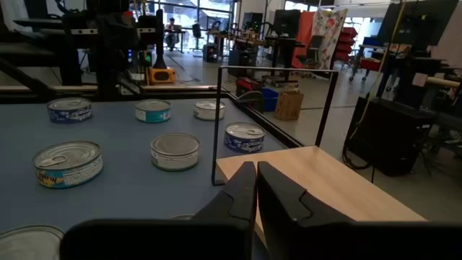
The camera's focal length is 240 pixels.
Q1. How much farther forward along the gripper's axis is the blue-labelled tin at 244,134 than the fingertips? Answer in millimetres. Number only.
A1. 347

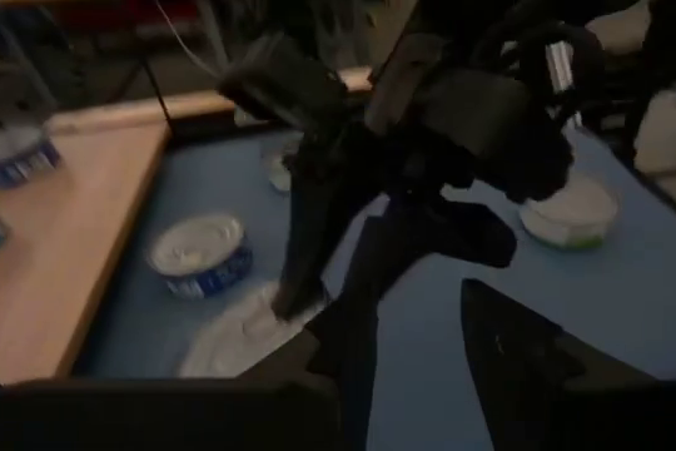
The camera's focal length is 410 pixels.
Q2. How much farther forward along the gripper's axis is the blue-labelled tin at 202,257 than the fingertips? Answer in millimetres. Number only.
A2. 216

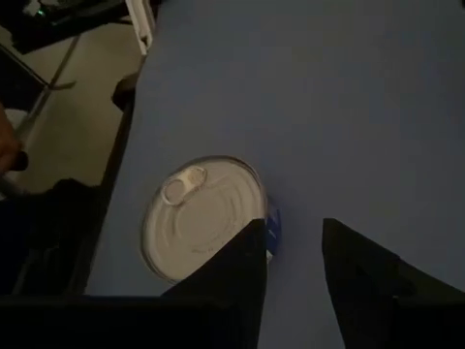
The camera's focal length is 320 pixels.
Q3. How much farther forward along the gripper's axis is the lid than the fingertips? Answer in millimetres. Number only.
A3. 82

